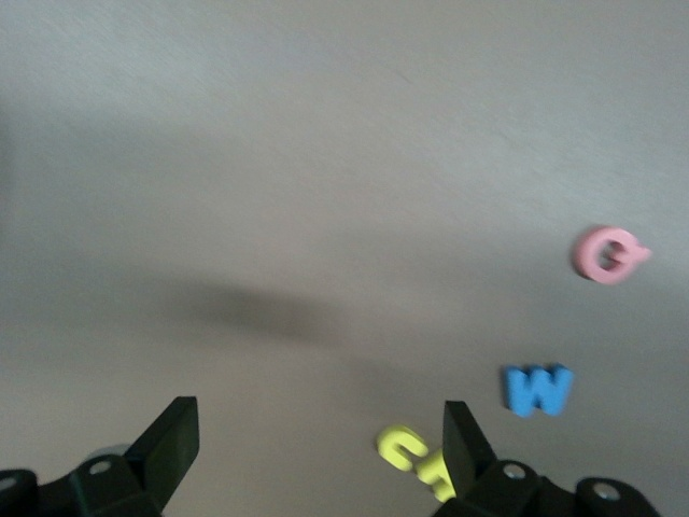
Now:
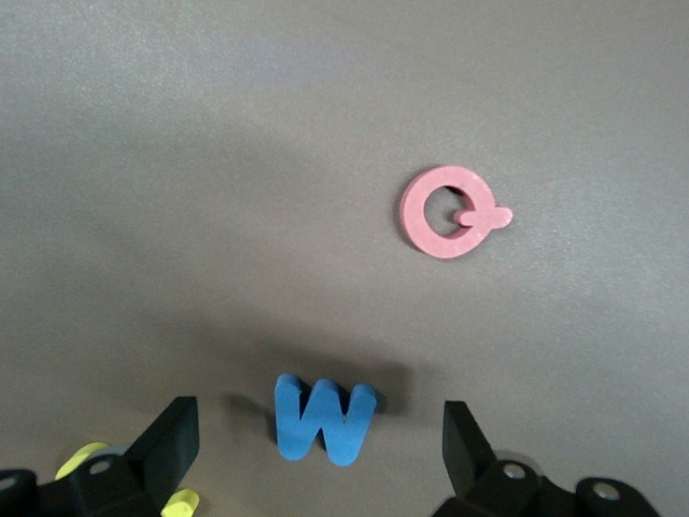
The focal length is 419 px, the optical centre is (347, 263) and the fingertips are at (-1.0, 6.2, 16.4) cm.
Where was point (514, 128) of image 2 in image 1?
[644, 195]
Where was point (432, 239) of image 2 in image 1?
[599, 272]
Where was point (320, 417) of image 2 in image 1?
[537, 389]
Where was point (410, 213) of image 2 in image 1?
[587, 260]
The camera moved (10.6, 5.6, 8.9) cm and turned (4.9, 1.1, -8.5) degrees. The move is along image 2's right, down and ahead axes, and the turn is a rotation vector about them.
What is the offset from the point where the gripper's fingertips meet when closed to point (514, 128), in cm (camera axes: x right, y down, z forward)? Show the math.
Match in image 1: (644, 195)
Lens distortion: small
Without the rotation = (644, 195) rotated by (-4.9, -1.1, 8.5) degrees = (634, 275)
Shift in y = 275 − 128 = 147 px
Pixels from centre = 275 − 263 = 12 px
Depth = (focal length × move down − pixels from centre × move ahead) / shift = (419 × 5.6 − 12 × 8.9) / 147 = (2346.4 − 106.8) / 147 = 2239.6 / 147 = 15.2 cm
Right of the camera = (x − centre x) × depth / focal length = (514 − 347) × 15.2 / 419 = 6.1 cm
Down from the camera = (y − centre y) × depth / focal length = (128 − 263) × 15.2 / 419 = -4.9 cm
Offset = (right, down, depth) − fingertips = (6.1, -4.9, 15.2) − (-1.0, 6.2, 16.4) = (7.1, -11.1, -1.2) cm
Between the fingers? no
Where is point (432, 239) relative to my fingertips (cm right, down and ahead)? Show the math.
Match in image 1: (599, 272)
Lens distortion: small
Without the rotation = (599, 272) rotated by (-4.9, -1.1, 8.5) degrees = (584, 344)
Shift in x = 584 − 432 = 152 px
Pixels from centre = 584 − 347 = 237 px
Depth = (focal length × move right − pixels from centre × move ahead) / shift = (419 × 10.6 − 237 × 8.9) / 152 = (4441.4 − 2109.3) / 152 = 2332.1 / 152 = 15.3 cm
Right of the camera = (x − centre x) × depth / focal length = (432 − 347) × 15.3 / 419 = 3.1 cm
Down from the camera = (y − centre y) × depth / focal length = (239 − 263) × 15.3 / 419 = -0.9 cm
Offset = (right, down, depth) − fingertips = (3.1, -0.9, 15.3) − (-1.0, 6.2, 16.4) = (4.1, -7.1, -1.1) cm
Between the fingers? no
